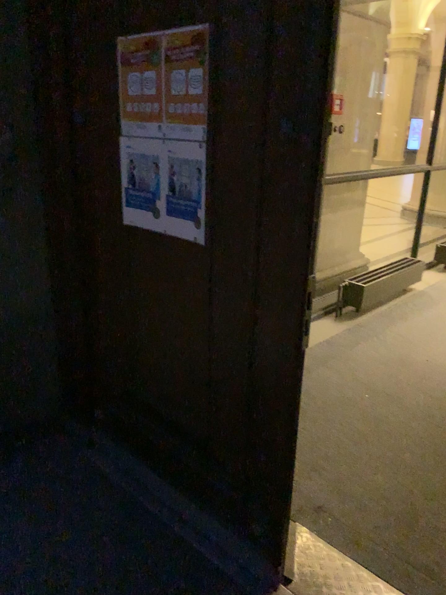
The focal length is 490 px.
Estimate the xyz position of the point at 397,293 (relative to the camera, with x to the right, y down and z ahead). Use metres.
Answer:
(1.61, 0.02, 4.54)

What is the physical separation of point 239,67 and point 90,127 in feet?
2.56

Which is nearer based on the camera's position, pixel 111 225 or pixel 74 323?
pixel 111 225

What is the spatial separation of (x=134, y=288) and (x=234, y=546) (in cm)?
99

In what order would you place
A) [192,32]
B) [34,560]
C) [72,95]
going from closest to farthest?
[192,32] → [34,560] → [72,95]

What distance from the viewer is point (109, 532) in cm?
186

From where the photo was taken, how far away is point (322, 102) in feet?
3.79

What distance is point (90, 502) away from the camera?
200 cm

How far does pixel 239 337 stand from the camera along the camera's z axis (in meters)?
1.51

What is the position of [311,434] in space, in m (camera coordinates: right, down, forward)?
(0.47, 0.75, 2.59)

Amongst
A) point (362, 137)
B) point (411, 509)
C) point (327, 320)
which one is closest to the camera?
point (411, 509)

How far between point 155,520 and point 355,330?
247 centimetres

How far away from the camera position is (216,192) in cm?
145

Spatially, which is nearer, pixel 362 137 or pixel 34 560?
pixel 34 560

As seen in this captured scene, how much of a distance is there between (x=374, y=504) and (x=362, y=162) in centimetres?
331

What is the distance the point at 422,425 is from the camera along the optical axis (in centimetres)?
267

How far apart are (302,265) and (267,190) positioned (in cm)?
22

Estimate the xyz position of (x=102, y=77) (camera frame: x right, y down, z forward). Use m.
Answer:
(-0.42, -0.75, 1.73)

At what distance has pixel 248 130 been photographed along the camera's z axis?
1.32m

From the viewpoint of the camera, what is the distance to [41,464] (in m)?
2.21

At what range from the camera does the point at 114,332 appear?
80.2 inches

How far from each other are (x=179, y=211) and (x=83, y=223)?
605 mm
